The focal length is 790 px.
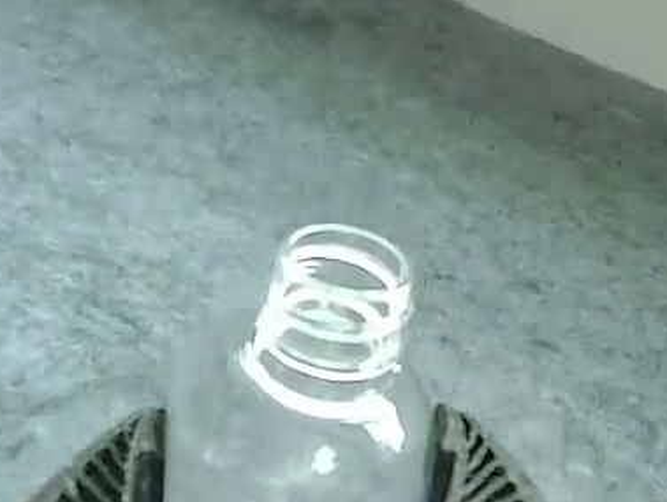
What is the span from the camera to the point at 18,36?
0.337 metres

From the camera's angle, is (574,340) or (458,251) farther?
(458,251)

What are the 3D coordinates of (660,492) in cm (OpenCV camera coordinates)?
(9.4, 7.0, 23.1)

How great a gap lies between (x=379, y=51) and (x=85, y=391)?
240mm

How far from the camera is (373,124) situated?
344 mm

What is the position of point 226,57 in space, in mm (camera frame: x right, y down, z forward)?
(-48, -87, 359)

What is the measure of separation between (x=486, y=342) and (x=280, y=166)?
0.346 feet

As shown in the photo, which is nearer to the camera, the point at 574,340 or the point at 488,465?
the point at 488,465

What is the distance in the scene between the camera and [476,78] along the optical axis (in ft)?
1.284

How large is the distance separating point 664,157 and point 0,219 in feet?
0.937

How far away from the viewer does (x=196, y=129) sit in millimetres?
314

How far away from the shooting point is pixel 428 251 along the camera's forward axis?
0.289 m

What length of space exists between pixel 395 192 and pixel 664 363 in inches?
4.46

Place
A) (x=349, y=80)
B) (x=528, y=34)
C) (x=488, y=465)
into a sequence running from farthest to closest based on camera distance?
(x=528, y=34) > (x=349, y=80) > (x=488, y=465)

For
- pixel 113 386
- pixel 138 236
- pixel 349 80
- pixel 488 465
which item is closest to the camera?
pixel 488 465

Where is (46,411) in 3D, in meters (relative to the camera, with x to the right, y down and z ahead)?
(-0.077, 0.043, 0.208)

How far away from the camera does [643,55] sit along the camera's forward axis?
415 millimetres

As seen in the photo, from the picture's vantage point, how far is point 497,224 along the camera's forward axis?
12.21 inches

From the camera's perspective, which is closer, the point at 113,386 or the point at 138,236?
the point at 113,386

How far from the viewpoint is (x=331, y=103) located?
1.145 ft

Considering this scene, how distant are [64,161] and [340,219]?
102 mm

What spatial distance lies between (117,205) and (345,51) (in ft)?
0.522

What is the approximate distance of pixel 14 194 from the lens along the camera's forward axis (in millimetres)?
266
